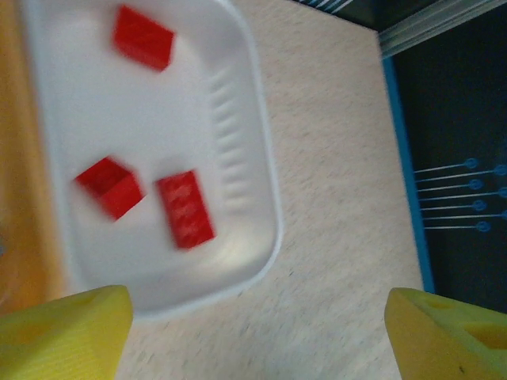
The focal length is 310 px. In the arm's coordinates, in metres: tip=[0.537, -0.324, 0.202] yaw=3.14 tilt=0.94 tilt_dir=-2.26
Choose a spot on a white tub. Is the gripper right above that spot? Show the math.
White tub: at (263, 150)
Where the gripper would land: (100, 271)
Offset right in the picture ~ 0.106 m
Offset up in the picture ~ 0.102 m
Picture right, in the arm's axes = (cos(yaw), sin(yaw)) = (cos(3.14), sin(3.14)) = (-1.000, 0.002)
Picture up, in the arm's axes = (-sin(yaw), cos(yaw)) = (-0.002, -1.000)
Move = offset right * picture right + offset up * picture up = 0.106 * (-1.000, 0.002) + 0.102 * (-0.002, -1.000) = (-0.106, -0.102) m
Target = tip + move = (0.537, -0.324) + (-0.106, -0.102) = (0.431, -0.426) m
Distance to move = sqrt((-0.106)**2 + (-0.102)**2) = 0.147 m
Lined up (within 0.02 m)? 0.147 >= 0.02, so no
